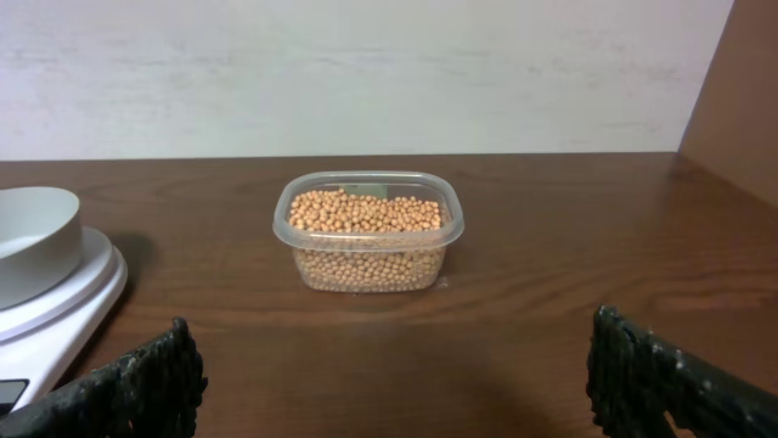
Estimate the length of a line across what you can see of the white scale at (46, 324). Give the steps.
Real span ≈ 5.2 cm
Opposite edges: (22, 303), (81, 347)
Apparent span = √((81 − 22)² + (347 − 303)²) = 74 px
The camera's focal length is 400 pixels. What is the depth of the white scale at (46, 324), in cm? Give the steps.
Depth = focal length × real span / apparent span = 400 × 5.2 / 74 = 28.1 cm
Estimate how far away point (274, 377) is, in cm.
28.1
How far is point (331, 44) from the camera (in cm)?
53.8
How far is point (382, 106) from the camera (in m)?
0.59
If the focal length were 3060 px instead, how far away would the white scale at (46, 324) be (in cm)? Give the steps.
Depth = focal length × real span / apparent span = 3060 × 5.2 / 74 = 215.0 cm
